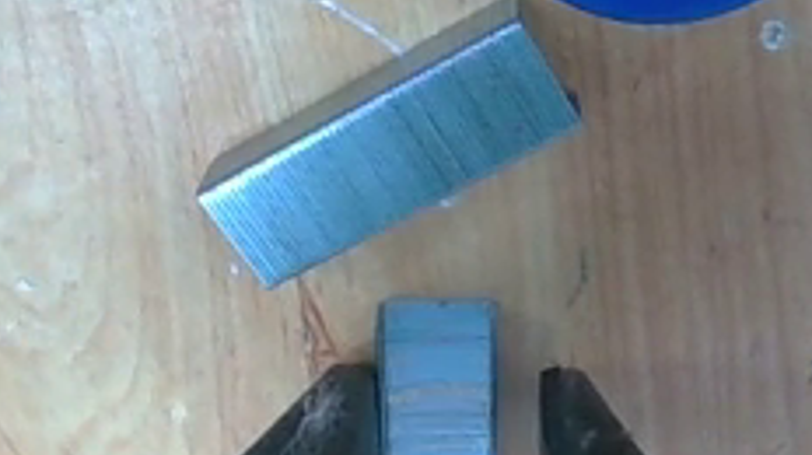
Operator: How long is it, the small grey bar at (x=467, y=103)?
Robot: 3.6 centimetres.
Operator: Jaw opening for the small grey bar at (x=467, y=103)?
Robot: 1.4 centimetres.
